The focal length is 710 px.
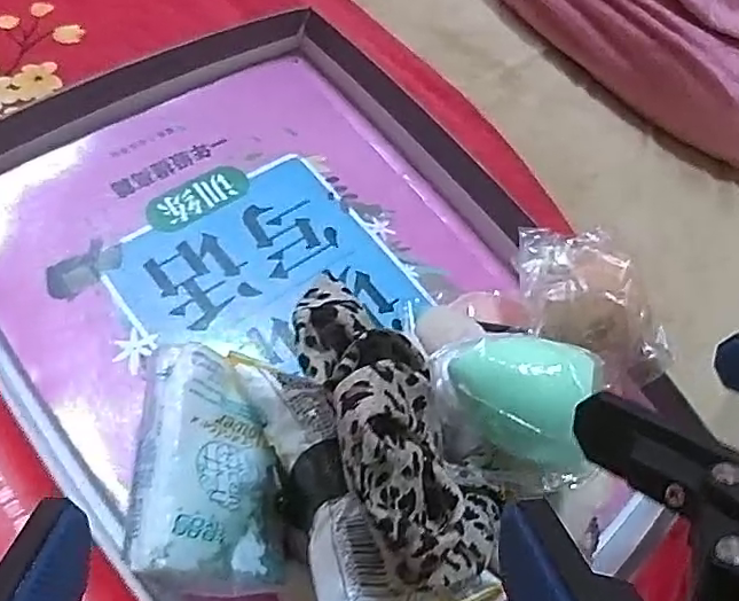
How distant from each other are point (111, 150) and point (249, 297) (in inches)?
3.79

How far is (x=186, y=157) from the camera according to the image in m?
0.315

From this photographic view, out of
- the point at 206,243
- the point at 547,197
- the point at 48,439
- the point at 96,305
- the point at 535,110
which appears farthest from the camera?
the point at 535,110

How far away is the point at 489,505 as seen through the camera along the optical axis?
21.8 centimetres

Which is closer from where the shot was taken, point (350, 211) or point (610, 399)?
point (610, 399)

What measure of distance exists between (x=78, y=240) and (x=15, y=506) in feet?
0.496

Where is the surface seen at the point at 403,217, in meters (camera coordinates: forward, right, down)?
(0.337, 0.017, -0.040)

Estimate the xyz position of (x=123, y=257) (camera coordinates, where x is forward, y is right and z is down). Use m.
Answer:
(0.282, -0.102, -0.018)

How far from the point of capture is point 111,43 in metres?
0.346

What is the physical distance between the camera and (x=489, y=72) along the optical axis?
42.3 centimetres

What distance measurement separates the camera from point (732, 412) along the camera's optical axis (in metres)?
0.371

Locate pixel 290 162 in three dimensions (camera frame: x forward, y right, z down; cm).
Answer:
(33.3, -3.7, -6.6)

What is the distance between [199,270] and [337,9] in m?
0.199

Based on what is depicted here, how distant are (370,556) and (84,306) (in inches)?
6.17

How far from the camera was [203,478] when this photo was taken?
8.14 inches

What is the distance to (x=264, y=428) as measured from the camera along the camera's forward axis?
0.771 feet

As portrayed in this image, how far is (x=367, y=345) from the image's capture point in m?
0.190

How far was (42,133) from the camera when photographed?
28.6 cm

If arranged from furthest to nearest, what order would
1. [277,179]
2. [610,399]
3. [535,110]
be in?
[535,110] > [277,179] > [610,399]

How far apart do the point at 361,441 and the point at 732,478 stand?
0.278ft

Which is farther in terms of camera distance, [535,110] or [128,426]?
[535,110]

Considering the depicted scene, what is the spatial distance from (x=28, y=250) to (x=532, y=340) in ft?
0.659

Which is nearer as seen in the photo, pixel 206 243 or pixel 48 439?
pixel 48 439
